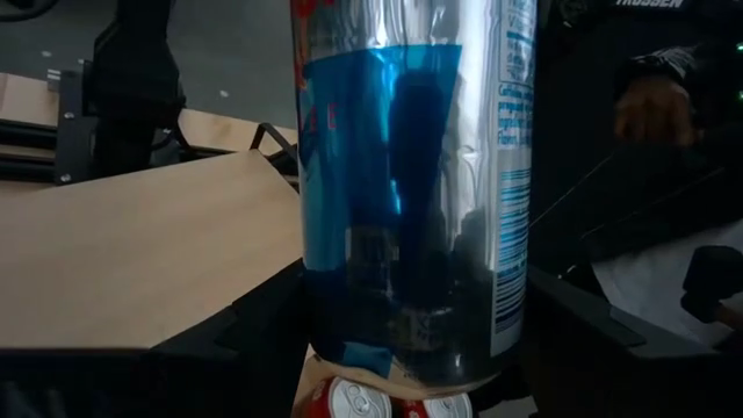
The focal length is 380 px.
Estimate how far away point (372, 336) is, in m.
0.08
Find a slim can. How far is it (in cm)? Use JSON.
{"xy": [413, 69], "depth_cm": 6.8}
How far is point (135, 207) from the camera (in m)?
0.27
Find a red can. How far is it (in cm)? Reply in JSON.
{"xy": [344, 398], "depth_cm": 28.2}
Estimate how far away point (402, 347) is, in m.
0.07
